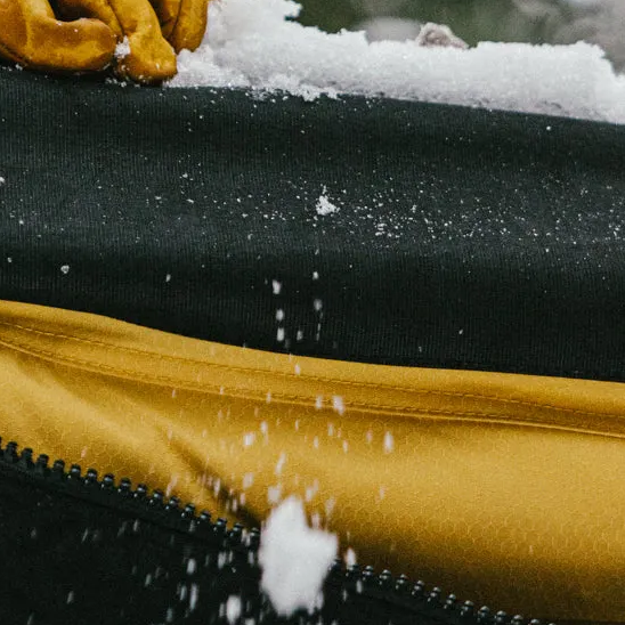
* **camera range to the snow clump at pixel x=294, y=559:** 737 mm
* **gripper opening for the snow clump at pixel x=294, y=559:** 21 mm
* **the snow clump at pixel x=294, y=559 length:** 32 mm
